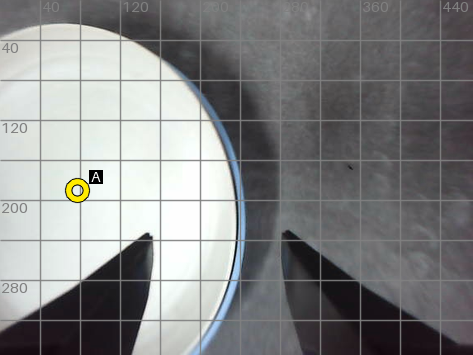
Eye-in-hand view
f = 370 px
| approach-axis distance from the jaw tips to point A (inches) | 4.2 |
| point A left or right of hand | left |
